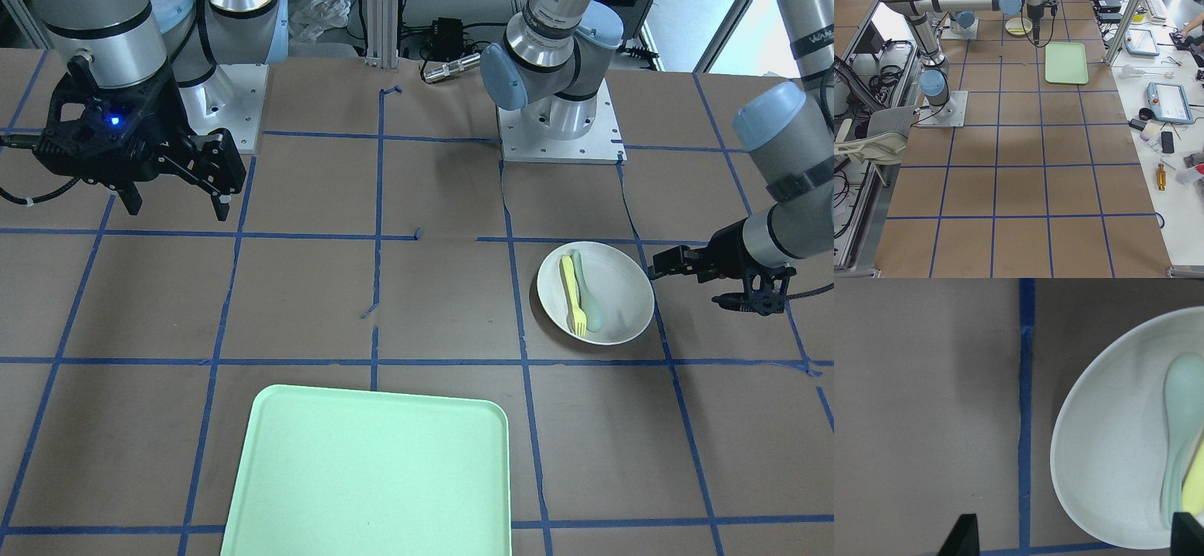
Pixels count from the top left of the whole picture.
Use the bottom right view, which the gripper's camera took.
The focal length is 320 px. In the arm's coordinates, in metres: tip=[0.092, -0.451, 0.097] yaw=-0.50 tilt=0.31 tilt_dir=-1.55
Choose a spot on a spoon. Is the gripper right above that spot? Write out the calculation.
Spoon: pixel (1186, 399)
Going straight down, the gripper lands at: (1052, 450)
Error right in the picture ≈ 0.104 m
Error up in the picture ≈ 0.025 m
Picture right, in the arm's axes = (cos(yaw), sin(yaw)) = (cos(-0.50), sin(-0.50)) = (0.878, -0.479)
Picture up, in the arm's axes = (-sin(yaw), cos(yaw)) = (0.479, 0.878)
Move = error right × picture right + error up × picture up = 0.104 × (0.878, -0.479) + 0.025 × (0.479, 0.878) = (0.103, -0.028) m
Goal = tip + move = (0.092, -0.451) + (0.103, -0.028) = (0.195, -0.479) m
Length of the move = √(0.103² + (-0.028)²) = 0.107 m
Lined up (within 0.02 m)? 0.107 ≥ 0.02, so no
